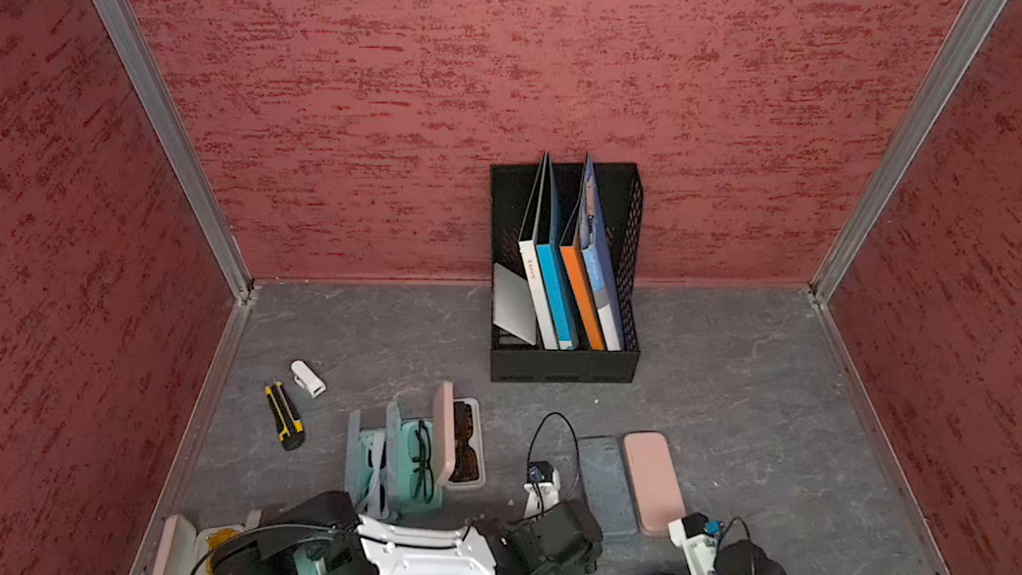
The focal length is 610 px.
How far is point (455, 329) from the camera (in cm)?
116.2
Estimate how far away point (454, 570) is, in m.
0.577
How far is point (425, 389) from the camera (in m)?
1.073
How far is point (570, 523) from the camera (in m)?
0.676
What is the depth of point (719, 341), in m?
1.149
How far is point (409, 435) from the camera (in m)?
1.005
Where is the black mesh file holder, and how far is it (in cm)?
(509, 362), 104.1 cm
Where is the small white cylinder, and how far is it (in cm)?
(303, 377), 105.2 cm
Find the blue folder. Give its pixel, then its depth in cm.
(608, 305), 94.6 cm
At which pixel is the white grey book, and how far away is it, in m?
(547, 331), 1.000 m
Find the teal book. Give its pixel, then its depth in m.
(565, 310), 0.963 m
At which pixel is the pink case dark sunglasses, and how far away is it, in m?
(458, 439), 0.992 m
